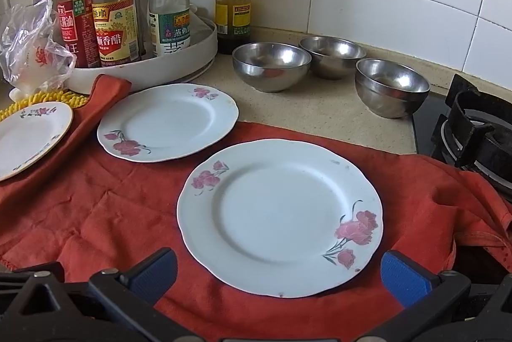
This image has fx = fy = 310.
> Depth to the bottle rack at (168, 66), please. In cm, please. Tell me briefly.
About 41.9 cm from the camera.
> Depth to the plate at (280, 217), please. In cm, please. Tell me briefly.
About 26.7 cm from the camera.
> Depth to the red cloth, please. In cm, please. Tell me briefly.
About 25.9 cm from the camera.
> Tell me if the plate at (280, 217) is wider than 7.4 cm. Reply YES or NO.
YES
